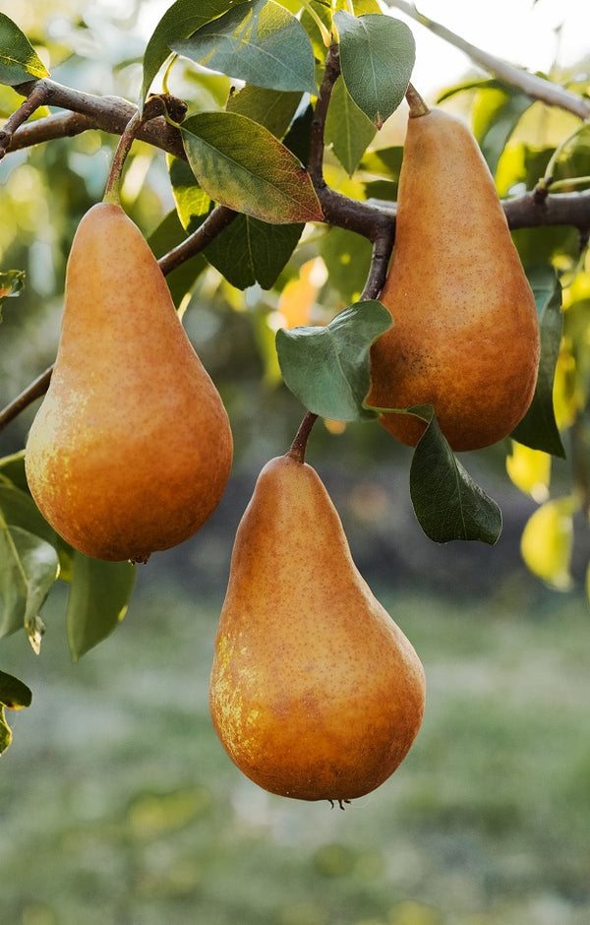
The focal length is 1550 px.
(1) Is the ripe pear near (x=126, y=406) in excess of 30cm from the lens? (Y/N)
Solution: Y
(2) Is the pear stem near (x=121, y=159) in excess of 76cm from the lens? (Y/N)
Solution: N
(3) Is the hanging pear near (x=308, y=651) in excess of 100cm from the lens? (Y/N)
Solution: N
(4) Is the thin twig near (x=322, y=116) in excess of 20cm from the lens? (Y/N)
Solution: Y
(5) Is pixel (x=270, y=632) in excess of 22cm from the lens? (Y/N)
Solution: Y
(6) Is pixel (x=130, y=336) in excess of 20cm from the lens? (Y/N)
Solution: Y
